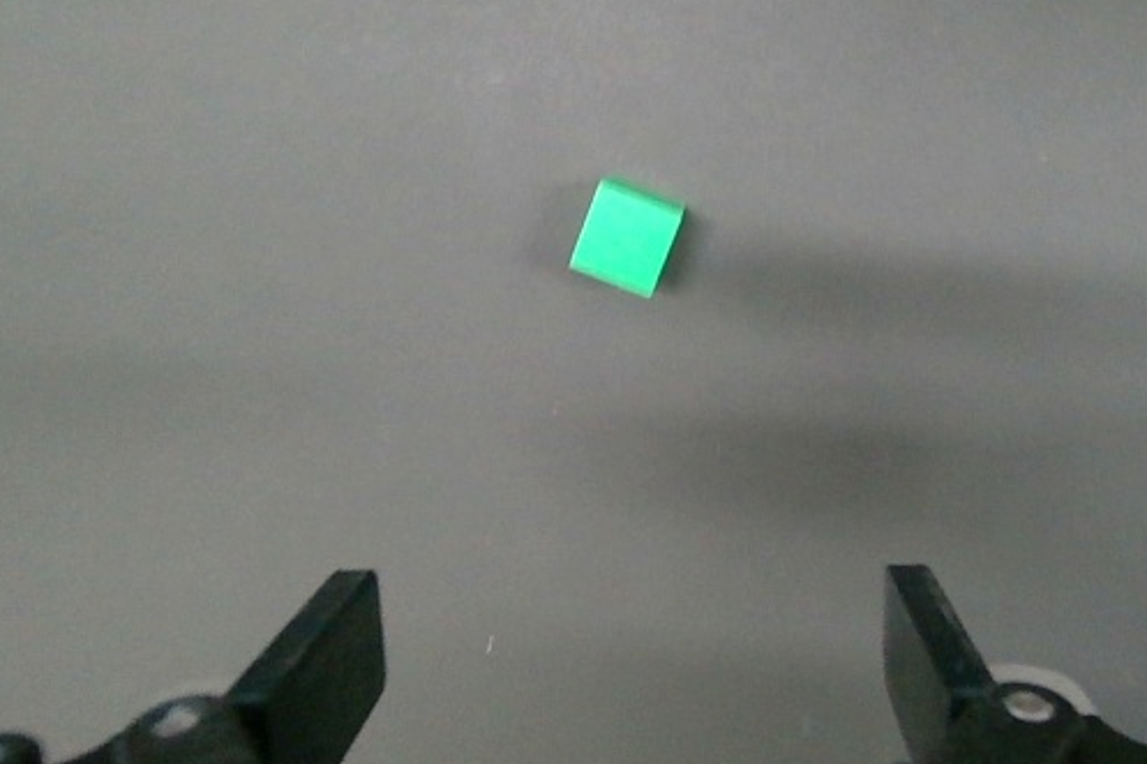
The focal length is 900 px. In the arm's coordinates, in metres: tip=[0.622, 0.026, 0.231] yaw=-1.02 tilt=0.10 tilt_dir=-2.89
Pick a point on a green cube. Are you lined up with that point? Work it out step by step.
Green cube: at (631, 225)
Spot straight below the gripper: (685, 334)
Error right in the picture ≈ -0.019 m
Error up in the picture ≈ 0.053 m
Picture right, in the arm's axes = (cos(yaw), sin(yaw)) = (cos(-1.02), sin(-1.02)) = (0.523, -0.852)
Picture up, in the arm's axes = (-sin(yaw), cos(yaw)) = (0.852, 0.523)
Move = error right × picture right + error up × picture up = -0.019 × (0.523, -0.852) + 0.053 × (0.852, 0.523) = (0.035, 0.044) m
Goal = tip + move = (0.622, 0.026) + (0.035, 0.044) = (0.657, 0.070) m
Distance to move = √(0.035² + 0.044²) = 0.056 m
Lined up (within 0.02 m)? 0.056 ≥ 0.02, so no
